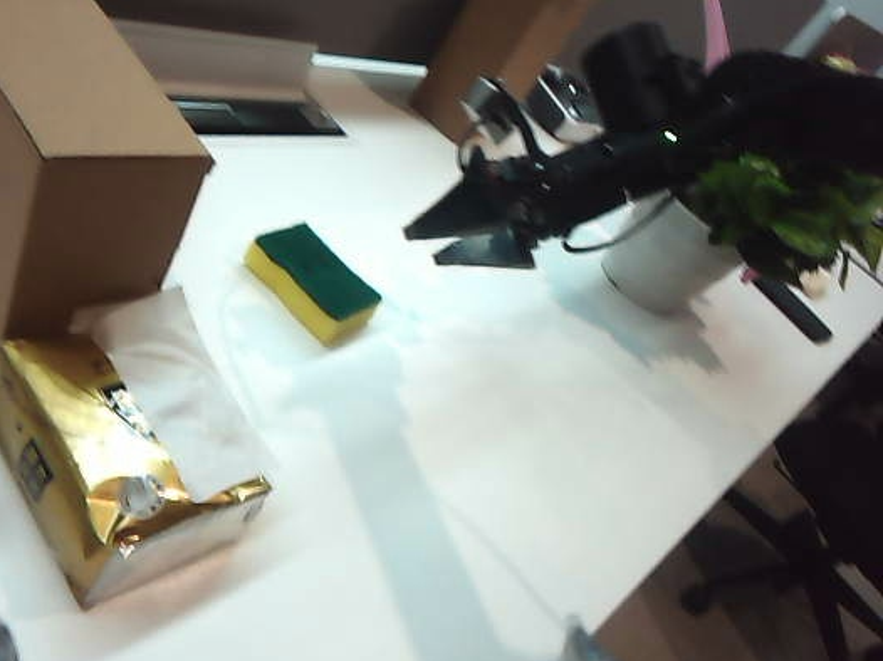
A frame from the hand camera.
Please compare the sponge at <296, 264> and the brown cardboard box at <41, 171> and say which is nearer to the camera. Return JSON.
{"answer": "brown cardboard box"}
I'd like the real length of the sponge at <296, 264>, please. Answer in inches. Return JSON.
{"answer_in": 4}
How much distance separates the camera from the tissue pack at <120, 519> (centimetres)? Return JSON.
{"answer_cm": 36}
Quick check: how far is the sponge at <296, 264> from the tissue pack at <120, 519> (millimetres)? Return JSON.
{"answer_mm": 311}
